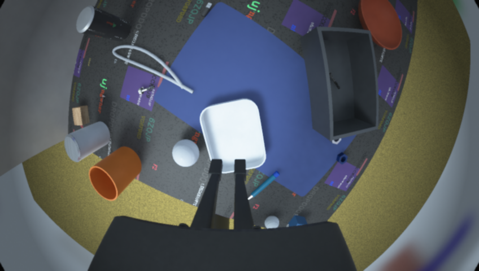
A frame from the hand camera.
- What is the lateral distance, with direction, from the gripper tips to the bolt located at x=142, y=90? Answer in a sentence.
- The left/right displacement of the bolt located at x=142, y=90 relative to the tool tip is 20.0cm left.
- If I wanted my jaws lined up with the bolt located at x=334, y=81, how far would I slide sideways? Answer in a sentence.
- The lateral offset of the bolt located at x=334, y=81 from the gripper fingertips is 21.3cm right.
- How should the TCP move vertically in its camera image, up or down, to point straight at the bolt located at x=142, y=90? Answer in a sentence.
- In my own camera frame, to point at the bolt located at x=142, y=90 I have to go up.
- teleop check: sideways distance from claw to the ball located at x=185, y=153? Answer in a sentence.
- The left/right gap between the gripper fingers and the ball located at x=185, y=153 measures 9.4cm left.
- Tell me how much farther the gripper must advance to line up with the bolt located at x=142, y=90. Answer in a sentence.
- Depth-wise, along the approach, the bolt located at x=142, y=90 lies in front of the fingers by 20.7cm.
